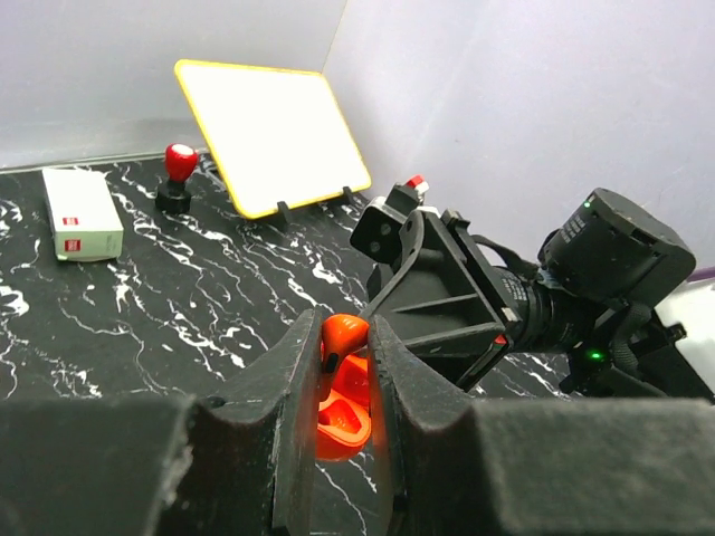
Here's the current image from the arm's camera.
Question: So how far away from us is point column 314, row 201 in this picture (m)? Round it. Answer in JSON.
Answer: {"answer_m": 0.63}

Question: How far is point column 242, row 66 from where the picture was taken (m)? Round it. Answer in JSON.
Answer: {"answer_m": 0.60}

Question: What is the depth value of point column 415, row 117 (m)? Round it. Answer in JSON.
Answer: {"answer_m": 0.72}

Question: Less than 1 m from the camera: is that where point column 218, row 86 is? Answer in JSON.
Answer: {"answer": true}

